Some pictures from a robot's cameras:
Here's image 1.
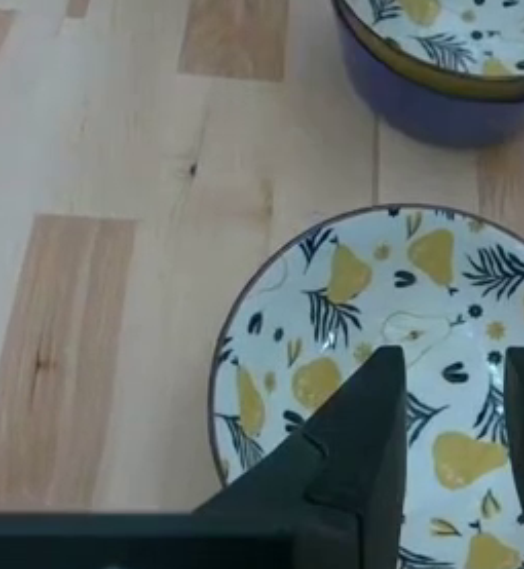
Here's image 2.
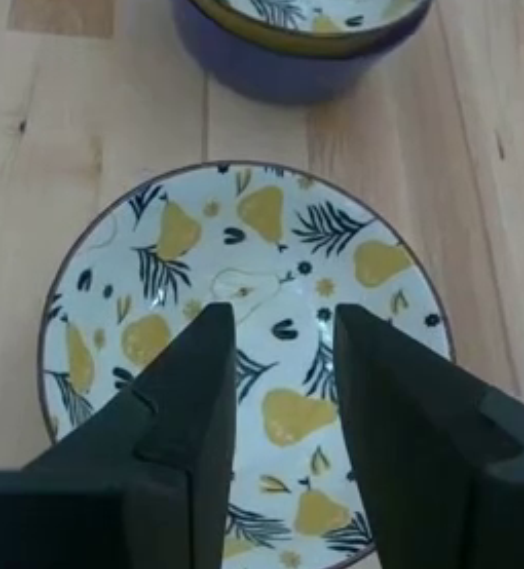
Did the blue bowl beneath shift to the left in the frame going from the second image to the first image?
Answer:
no
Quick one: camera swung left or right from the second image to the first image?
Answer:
left
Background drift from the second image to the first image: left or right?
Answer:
right
